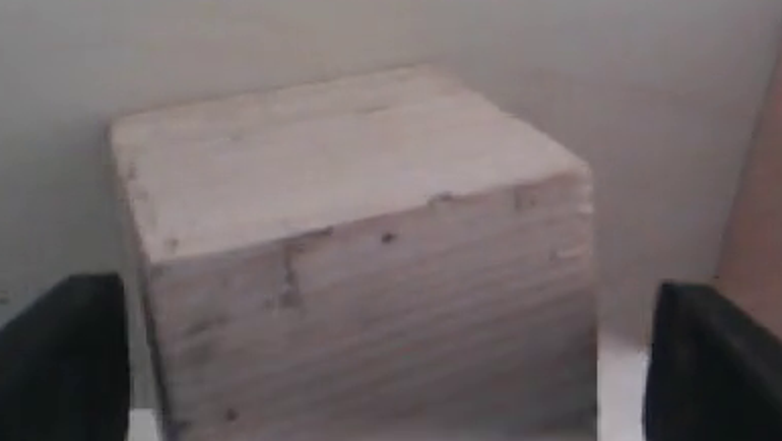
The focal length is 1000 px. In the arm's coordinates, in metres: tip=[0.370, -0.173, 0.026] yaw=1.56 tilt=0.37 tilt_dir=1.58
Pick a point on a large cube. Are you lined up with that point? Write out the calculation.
Large cube: at (364, 248)
Going straight down, the gripper lands at: (404, 353)
Error right in the image: about -0.006 m
Error up in the image: about 0.018 m
Image right, in the arm's axes = (cos(yaw), sin(yaw)) = (cos(1.56), sin(1.56)) = (0.011, 1.000)
Image up, in the arm's axes = (-sin(yaw), cos(yaw)) = (-1.000, 0.011)
Move = error right * image right + error up * image up = -0.006 * (0.011, 1.000) + 0.018 * (-1.000, 0.011) = (-0.018, -0.006) m
New position = tip + move = (0.370, -0.173) + (-0.018, -0.006) = (0.352, -0.179) m
Distance to move = sqrt((-0.018)^2 + (-0.006)^2) = 0.019 m
Lined up (within 0.02 m)? 0.019 < 0.02, so yes
